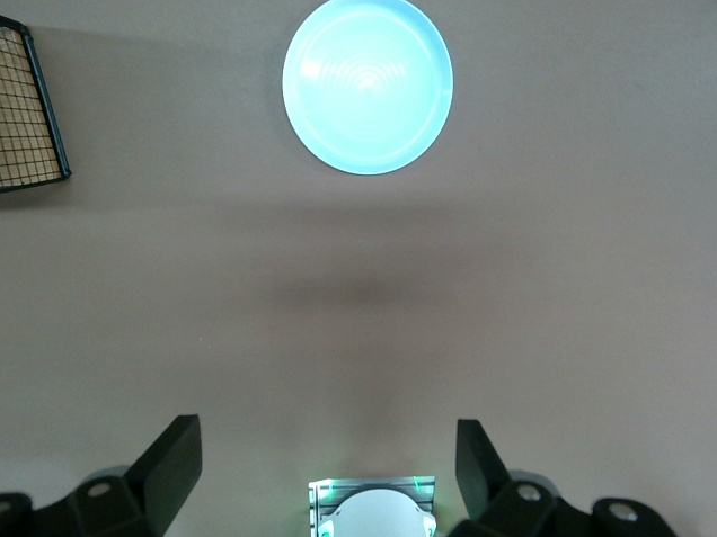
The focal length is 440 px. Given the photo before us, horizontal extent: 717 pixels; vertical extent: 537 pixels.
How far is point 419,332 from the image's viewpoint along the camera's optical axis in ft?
1.913

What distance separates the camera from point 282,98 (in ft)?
1.590

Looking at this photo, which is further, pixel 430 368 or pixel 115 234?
pixel 430 368

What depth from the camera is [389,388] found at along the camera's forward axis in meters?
0.609

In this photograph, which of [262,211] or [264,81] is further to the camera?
[262,211]

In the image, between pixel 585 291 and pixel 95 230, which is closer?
pixel 95 230

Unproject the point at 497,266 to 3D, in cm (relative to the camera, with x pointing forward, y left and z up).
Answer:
(55.9, -17.9, 0.3)

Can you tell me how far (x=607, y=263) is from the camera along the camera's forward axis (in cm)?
56.5

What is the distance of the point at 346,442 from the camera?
24.99 inches

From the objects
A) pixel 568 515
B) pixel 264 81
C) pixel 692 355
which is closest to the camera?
pixel 568 515

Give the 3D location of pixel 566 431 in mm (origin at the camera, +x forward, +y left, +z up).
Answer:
(651, -314, -247)

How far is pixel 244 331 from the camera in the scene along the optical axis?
56.9 centimetres

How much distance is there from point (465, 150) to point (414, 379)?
31.3 centimetres

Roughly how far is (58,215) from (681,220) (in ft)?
2.519

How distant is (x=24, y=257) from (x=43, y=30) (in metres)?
0.255

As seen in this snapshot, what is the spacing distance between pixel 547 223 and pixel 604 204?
2.95 inches

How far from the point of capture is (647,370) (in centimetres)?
62.3

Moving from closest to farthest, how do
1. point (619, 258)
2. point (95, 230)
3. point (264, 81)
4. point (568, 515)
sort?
point (568, 515) < point (264, 81) < point (95, 230) < point (619, 258)

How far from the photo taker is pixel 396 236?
21.25 inches

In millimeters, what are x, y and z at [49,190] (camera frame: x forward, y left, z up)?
(501, 357, 90)

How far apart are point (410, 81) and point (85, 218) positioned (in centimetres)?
40.9

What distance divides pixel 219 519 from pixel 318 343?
13.53 inches

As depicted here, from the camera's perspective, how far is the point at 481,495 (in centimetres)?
11.7
